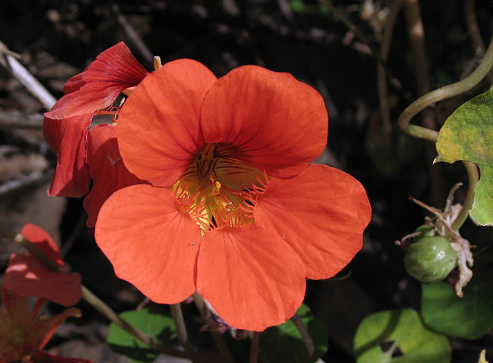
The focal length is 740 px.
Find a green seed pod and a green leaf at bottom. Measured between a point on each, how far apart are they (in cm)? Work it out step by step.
Green seed pod: at (430, 258), depth ≈ 14.2 cm
Green leaf at bottom: at (145, 326), depth ≈ 17.2 cm
Difference in the image plane ≈ 6.2 cm
Depth difference = 17.2 − 14.2 = 3.0 cm
Distance = √(difference in the image plane² + depth difference²) = √(6.2² + 3.0²) = 6.9 cm
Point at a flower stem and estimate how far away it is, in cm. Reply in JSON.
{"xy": [99, 302], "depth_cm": 15.5}
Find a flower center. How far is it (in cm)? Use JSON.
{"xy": [219, 188], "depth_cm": 14.6}
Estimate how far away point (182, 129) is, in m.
0.126
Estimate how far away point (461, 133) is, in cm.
13.5
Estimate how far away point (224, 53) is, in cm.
22.8
